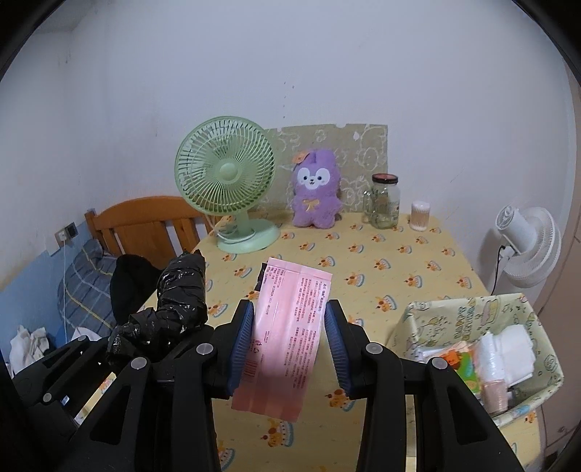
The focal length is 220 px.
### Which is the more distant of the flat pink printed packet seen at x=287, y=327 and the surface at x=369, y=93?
surface at x=369, y=93

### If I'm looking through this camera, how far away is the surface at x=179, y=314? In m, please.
0.105

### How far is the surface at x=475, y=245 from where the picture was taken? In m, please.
0.637

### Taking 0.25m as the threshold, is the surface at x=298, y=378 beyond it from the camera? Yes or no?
no

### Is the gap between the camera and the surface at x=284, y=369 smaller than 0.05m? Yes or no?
no

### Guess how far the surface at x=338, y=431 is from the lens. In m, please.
0.184

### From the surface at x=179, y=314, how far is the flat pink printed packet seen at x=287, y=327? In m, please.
0.058

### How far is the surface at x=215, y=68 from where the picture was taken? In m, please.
0.508

